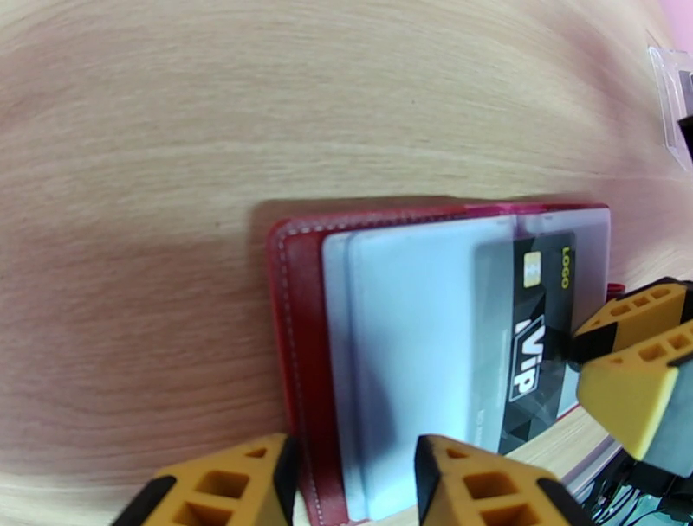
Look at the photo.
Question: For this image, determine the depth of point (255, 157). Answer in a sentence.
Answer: The range from the camera to point (255, 157) is 8.1 centimetres.

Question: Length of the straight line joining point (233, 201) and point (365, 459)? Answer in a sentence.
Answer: The direct distance between point (233, 201) and point (365, 459) works out to 7.8 centimetres.

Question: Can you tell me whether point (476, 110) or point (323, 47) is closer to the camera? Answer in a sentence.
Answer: Between point (476, 110) and point (323, 47), the one more in the foreground is point (323, 47).

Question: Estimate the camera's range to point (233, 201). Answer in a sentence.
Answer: Looking through the camera, point (233, 201) is about 8.0 centimetres away.

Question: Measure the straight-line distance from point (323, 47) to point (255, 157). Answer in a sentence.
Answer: The 3D distance between point (323, 47) and point (255, 157) comes to 3.6 centimetres.

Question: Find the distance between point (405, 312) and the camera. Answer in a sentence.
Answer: The z-distance from the camera to point (405, 312) is 9.1 centimetres.

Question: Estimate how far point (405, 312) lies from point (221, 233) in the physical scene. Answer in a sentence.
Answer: The real-world distance between point (221, 233) and point (405, 312) is approximately 4.9 centimetres.

